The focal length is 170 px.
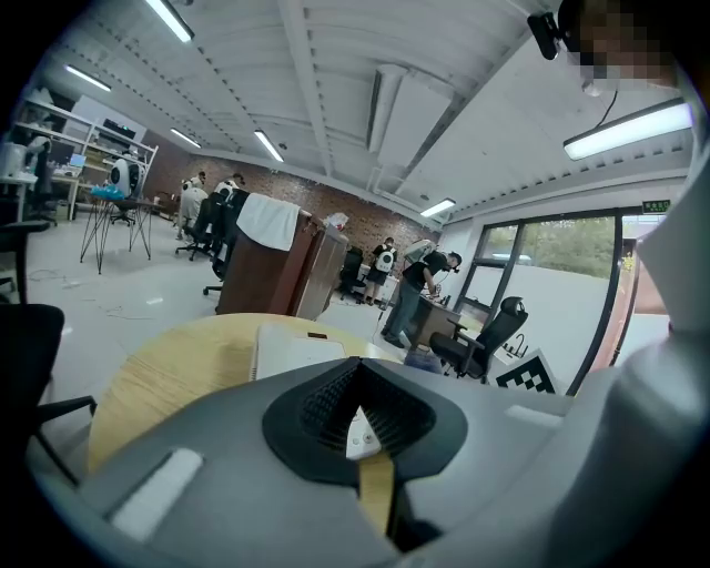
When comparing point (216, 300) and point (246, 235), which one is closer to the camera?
point (246, 235)

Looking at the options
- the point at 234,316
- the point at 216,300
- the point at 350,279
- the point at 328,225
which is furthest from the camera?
the point at 350,279

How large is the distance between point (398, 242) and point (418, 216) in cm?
91.0

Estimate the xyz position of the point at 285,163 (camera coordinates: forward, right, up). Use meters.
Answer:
(3.859, -1.973, 3.162)

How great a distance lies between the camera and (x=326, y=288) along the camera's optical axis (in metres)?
1.668

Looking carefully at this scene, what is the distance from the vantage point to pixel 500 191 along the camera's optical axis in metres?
2.129

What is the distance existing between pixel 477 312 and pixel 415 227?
8.725ft

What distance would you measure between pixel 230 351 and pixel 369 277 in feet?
10.835

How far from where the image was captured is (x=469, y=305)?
9.425 feet

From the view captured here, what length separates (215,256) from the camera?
1.299 m

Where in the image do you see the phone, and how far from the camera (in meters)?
(290,350), 0.227 meters

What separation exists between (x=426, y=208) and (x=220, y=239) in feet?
14.223

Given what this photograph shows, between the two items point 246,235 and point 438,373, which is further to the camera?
point 246,235

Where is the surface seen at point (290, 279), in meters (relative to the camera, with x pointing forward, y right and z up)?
(0.927, -0.389, -0.003)

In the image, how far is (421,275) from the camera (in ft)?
6.612

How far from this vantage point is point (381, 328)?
8.213 ft

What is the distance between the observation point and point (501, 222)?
100.41 inches

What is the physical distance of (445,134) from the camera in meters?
1.506
